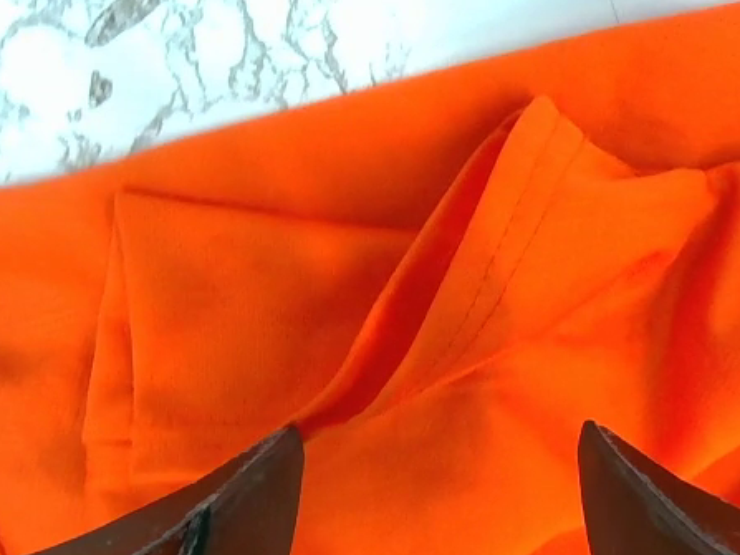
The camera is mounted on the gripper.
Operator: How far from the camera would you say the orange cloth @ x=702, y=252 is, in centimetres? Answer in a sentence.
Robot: That's 17.0 cm.
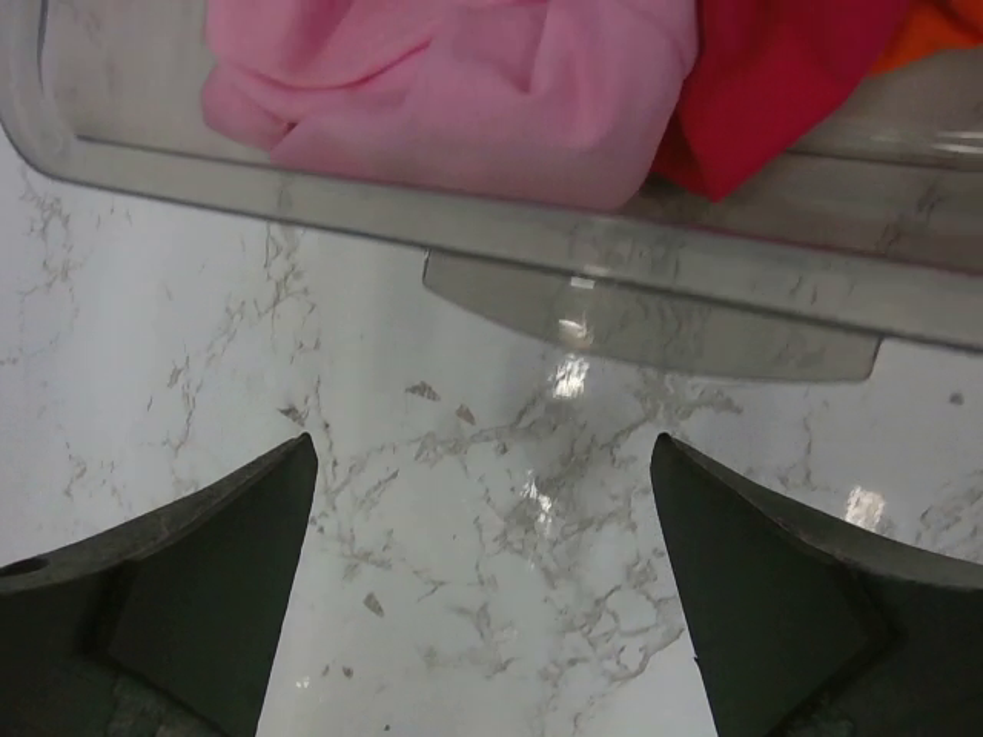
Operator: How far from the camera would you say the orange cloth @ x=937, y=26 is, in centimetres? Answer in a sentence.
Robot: That's 15.5 cm.
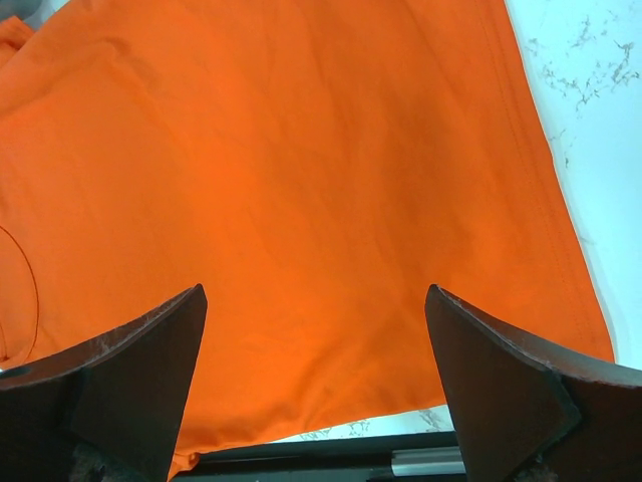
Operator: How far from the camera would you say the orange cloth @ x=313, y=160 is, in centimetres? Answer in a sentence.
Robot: That's 31.0 cm.
